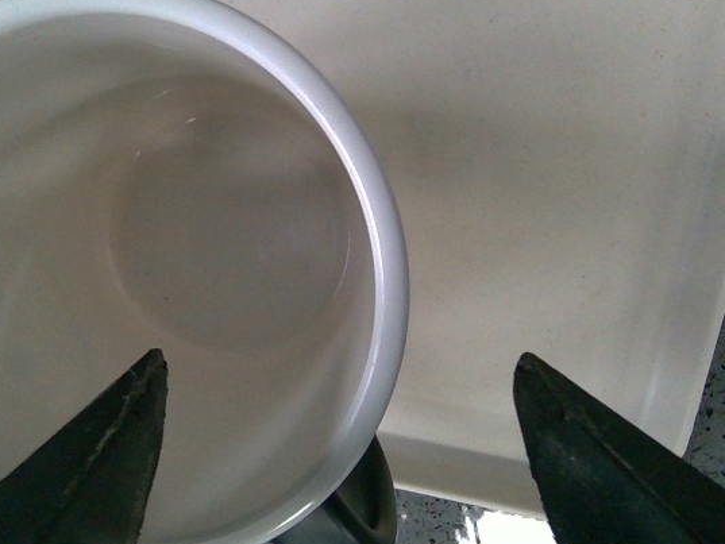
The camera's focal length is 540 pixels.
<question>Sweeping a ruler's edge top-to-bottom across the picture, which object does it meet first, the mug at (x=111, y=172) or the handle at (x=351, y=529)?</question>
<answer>The mug.</answer>
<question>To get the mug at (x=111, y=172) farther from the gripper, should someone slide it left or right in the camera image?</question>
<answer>Left.</answer>
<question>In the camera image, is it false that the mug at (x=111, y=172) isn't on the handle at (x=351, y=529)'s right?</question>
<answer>No.</answer>
